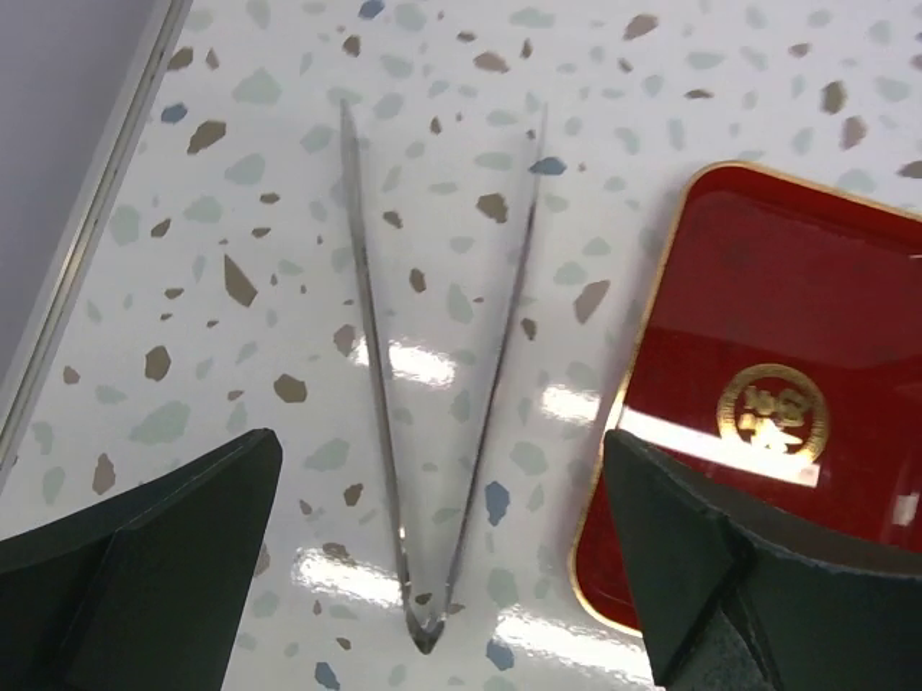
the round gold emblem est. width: 5 cm
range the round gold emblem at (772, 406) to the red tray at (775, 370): 2 cm
